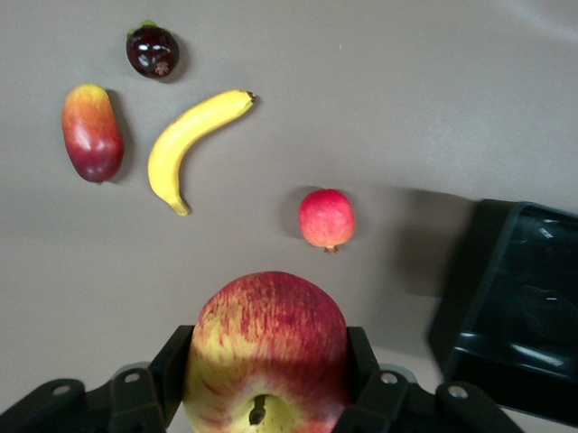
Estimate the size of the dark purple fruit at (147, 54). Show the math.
True size ~ 6.0 cm
Edge pixels: (134, 68), (170, 32)
Size in the image = sqrt((170 - 134)**2 + (68 - 32)**2) = 51 px
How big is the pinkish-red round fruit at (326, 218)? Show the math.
True size ~ 8.6 cm
Edge pixels: (323, 190), (330, 252)
Size in the image = sqrt((330 - 323)**2 + (252 - 190)**2) = 62 px
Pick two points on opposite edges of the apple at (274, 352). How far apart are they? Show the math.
True size ~ 6.2 cm
Edge pixels: (190, 352), (347, 352)
Size in the image = 347 - 190 = 157 px
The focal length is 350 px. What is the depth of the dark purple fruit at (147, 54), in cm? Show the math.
Distance = focal length * true size / size in the image = 350 * 6.0 / 51 = 41.2 cm
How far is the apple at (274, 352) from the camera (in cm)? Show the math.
Distance = focal length * true size / size in the image = 350 * 6.2 / 157 = 13.8 cm
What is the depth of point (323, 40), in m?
0.456
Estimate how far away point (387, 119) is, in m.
0.481
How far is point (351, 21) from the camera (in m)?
0.451
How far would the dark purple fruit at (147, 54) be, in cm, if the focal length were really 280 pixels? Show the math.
Distance = focal length * true size / size in the image = 280 * 6.0 / 51 = 32.9 cm
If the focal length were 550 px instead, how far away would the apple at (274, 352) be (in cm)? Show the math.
Distance = focal length * true size / size in the image = 550 * 6.2 / 157 = 21.7 cm
